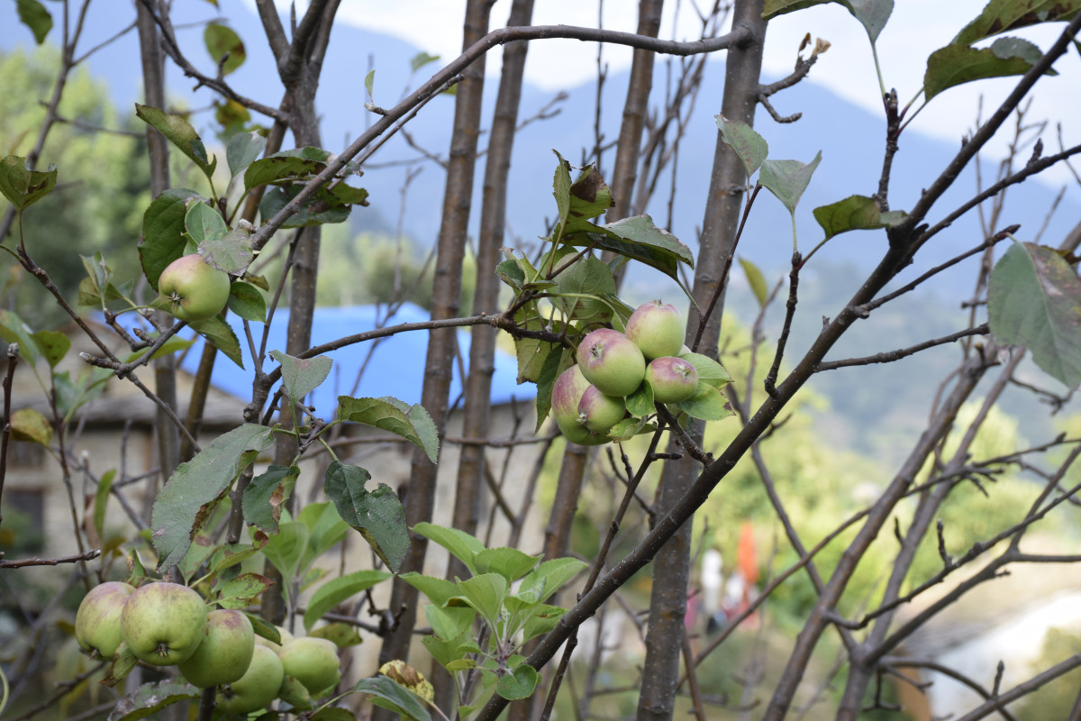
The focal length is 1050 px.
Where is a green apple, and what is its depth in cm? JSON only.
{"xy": [163, 623], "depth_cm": 55.4}
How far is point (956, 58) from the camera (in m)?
0.481
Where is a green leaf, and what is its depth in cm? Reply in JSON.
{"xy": [201, 488], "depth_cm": 53.8}
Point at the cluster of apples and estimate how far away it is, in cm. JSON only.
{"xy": [204, 644], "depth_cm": 59.0}
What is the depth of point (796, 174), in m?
0.530
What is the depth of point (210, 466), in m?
0.545
